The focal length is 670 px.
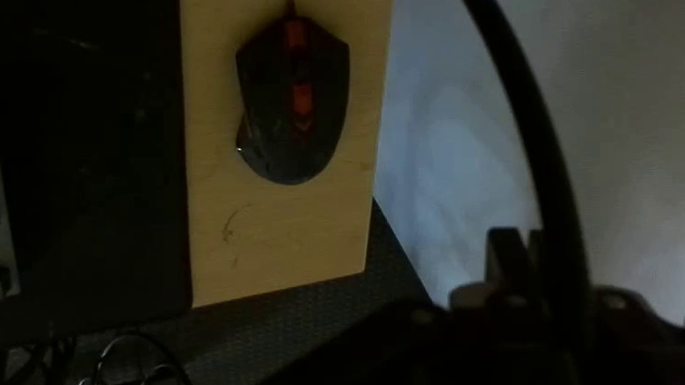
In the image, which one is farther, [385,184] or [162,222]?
[385,184]

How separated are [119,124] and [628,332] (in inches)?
13.54

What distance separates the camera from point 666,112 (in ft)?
2.197

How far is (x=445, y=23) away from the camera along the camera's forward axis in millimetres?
1044

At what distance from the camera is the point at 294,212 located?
1.608 feet

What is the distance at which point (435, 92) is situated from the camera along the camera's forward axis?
3.723ft

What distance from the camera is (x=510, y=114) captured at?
2.986 ft

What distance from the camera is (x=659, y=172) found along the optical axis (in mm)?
699

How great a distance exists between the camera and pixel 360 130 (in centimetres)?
46.5

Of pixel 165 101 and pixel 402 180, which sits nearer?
pixel 165 101

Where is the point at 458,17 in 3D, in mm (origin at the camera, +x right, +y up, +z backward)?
(175, 264, -994)

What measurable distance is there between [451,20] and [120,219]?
711 mm

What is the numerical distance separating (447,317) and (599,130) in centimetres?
72.1

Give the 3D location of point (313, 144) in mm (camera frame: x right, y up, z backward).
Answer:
(-17, 29, -409)

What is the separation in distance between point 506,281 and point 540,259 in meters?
0.010

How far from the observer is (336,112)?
406 millimetres

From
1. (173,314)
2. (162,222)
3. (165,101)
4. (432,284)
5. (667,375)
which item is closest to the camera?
(667,375)
